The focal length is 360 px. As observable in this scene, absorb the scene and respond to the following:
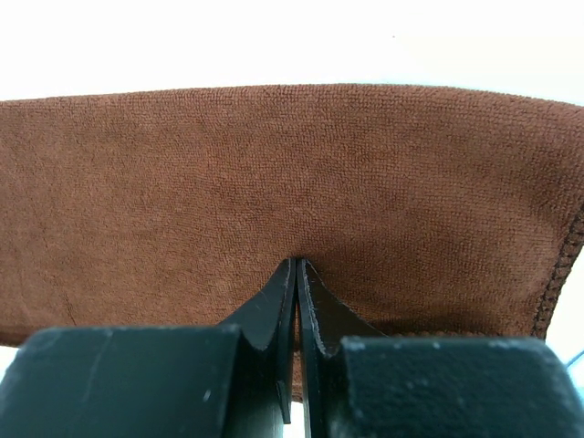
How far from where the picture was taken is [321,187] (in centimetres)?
13.3

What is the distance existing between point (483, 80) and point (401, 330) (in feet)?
0.325

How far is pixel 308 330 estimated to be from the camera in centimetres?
8.4

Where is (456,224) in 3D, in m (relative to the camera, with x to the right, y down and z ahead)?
(0.055, 0.000, 0.126)

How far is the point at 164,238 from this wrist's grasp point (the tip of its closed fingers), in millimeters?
61

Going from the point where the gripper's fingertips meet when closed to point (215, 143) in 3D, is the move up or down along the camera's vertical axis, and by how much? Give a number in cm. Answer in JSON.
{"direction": "up", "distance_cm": 4.9}

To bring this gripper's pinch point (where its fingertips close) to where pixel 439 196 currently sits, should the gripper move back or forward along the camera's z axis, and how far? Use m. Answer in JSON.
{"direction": "back", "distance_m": 0.025}

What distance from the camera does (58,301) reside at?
0.642 ft

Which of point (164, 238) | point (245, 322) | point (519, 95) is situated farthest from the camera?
point (164, 238)

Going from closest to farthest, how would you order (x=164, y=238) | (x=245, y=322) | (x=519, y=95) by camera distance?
(x=245, y=322) → (x=519, y=95) → (x=164, y=238)

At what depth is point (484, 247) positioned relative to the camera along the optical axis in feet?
0.412

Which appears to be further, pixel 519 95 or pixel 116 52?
pixel 116 52

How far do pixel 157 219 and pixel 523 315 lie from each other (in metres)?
0.153

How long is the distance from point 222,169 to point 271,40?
50mm

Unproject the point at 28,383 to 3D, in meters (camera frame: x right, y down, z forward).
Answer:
(-0.024, 0.014, 0.031)

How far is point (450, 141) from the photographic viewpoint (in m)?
0.114

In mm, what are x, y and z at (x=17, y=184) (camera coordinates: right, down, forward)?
(-136, -19, 171)

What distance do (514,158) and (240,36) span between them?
0.320ft

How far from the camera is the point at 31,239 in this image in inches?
7.22

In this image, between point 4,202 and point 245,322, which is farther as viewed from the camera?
point 4,202

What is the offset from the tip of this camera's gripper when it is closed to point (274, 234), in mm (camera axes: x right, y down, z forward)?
(-9, -14, -5)

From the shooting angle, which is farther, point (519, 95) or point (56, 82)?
point (56, 82)

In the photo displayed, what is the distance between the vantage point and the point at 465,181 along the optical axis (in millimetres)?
120

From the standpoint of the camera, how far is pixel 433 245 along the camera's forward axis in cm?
13.2

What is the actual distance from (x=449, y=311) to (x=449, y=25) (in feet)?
0.330

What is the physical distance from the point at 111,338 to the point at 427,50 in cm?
11.3

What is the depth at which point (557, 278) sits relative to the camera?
12.4 cm
